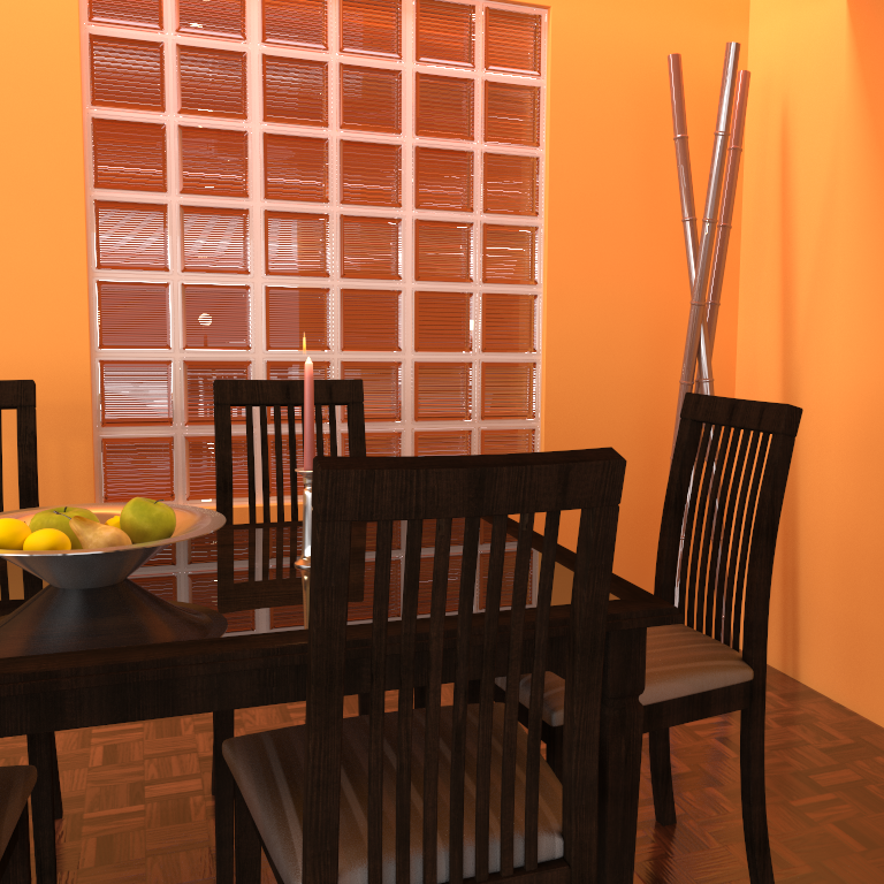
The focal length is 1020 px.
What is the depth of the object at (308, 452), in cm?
140.6
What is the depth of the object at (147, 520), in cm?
133.5
